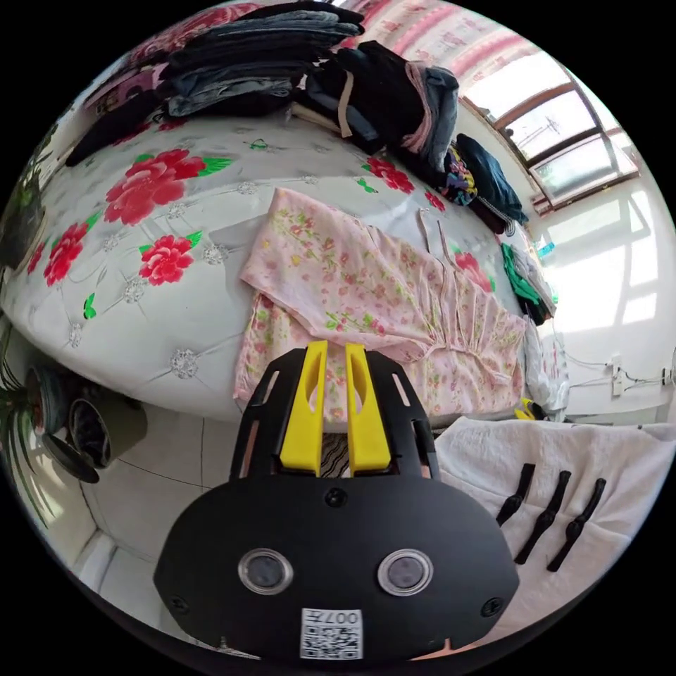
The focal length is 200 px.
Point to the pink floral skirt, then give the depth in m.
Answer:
(366, 296), 0.259 m

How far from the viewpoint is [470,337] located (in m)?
0.363

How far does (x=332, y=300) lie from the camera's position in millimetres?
240

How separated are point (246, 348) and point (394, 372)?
0.155 metres

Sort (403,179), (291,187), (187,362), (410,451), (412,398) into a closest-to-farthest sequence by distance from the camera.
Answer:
(410,451) < (412,398) < (187,362) < (291,187) < (403,179)

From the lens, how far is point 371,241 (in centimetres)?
24.7

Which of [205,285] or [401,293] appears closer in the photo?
[205,285]

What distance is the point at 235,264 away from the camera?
0.208m

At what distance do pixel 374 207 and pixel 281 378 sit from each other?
371 millimetres

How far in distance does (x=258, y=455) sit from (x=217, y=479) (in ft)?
3.886

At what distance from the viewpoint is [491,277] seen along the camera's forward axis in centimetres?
48.5

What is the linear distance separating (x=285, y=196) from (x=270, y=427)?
0.252 m

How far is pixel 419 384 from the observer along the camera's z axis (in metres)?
0.279

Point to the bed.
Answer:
[127, 310]

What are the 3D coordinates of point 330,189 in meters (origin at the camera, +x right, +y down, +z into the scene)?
(-0.016, -0.273, 0.287)

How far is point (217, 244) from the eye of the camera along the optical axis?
20.2 centimetres

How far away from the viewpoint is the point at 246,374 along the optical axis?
185 millimetres

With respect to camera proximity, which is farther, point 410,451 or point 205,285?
point 205,285

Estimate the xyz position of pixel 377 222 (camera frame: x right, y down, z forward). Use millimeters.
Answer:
(67, -217, 314)
